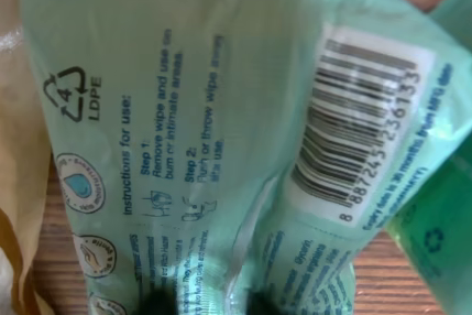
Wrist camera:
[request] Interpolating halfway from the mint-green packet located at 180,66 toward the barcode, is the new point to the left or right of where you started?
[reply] Right
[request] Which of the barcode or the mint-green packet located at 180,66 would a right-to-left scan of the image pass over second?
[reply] The mint-green packet
